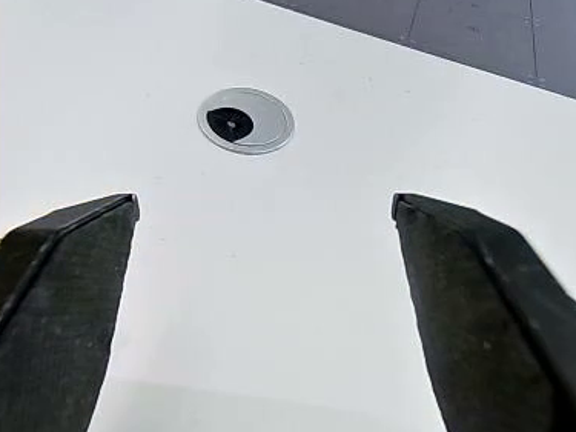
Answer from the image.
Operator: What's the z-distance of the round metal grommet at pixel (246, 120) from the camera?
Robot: 0.284 metres
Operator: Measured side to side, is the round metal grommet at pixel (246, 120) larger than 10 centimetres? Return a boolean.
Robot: false
